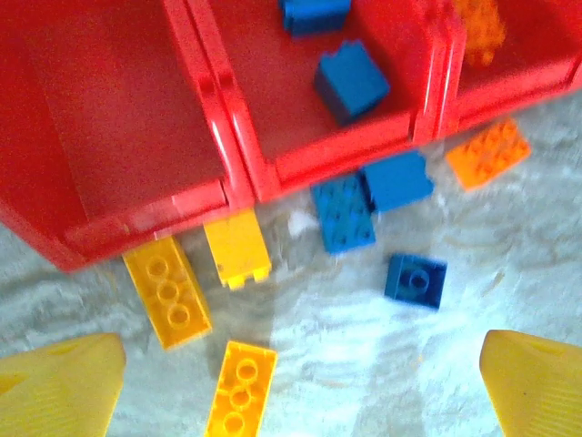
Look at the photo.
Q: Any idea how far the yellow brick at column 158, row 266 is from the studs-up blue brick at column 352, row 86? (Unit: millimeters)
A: Best guess: 166 millimeters.
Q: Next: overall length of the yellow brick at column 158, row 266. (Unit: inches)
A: Around 2.5 inches long.
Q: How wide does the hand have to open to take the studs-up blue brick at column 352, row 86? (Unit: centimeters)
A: 4.0 centimeters or so.
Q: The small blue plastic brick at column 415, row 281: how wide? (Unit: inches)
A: My estimate is 1.4 inches.
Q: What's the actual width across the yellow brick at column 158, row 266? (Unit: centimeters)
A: Something like 3.4 centimeters.
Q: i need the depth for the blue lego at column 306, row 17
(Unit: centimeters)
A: Approximately 23.8 centimeters.
